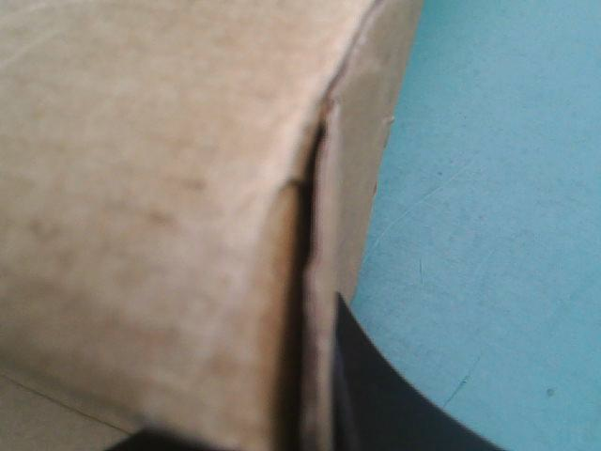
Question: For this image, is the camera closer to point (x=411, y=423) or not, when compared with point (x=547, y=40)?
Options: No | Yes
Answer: Yes

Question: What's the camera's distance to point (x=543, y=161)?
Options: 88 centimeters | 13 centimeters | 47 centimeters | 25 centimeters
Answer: 25 centimeters

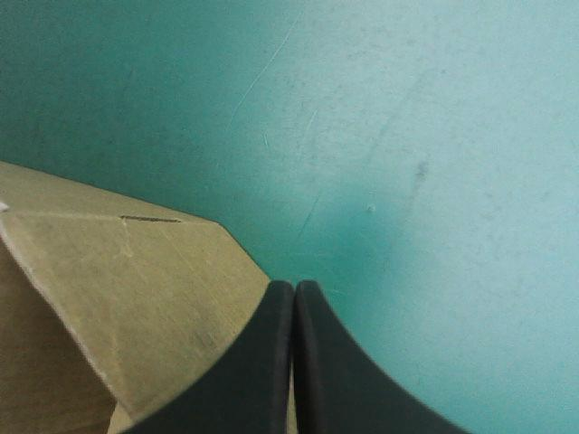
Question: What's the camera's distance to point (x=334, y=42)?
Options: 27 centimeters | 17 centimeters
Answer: 27 centimeters

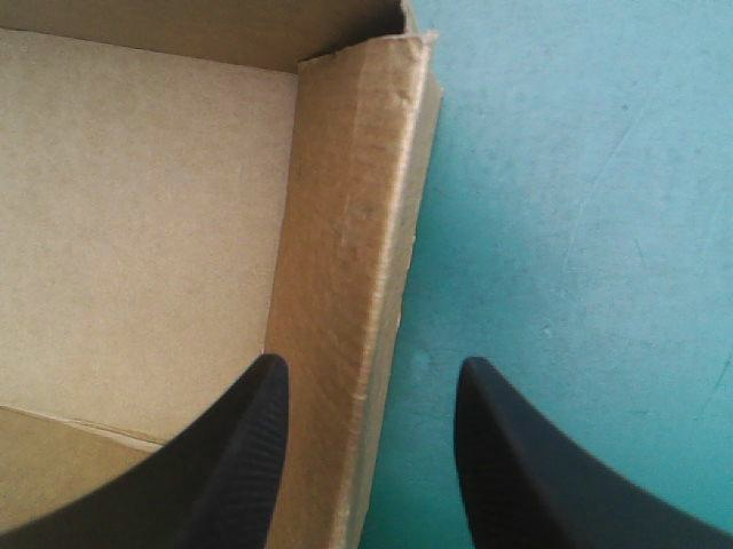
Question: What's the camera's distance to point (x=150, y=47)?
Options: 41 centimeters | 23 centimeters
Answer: 23 centimeters

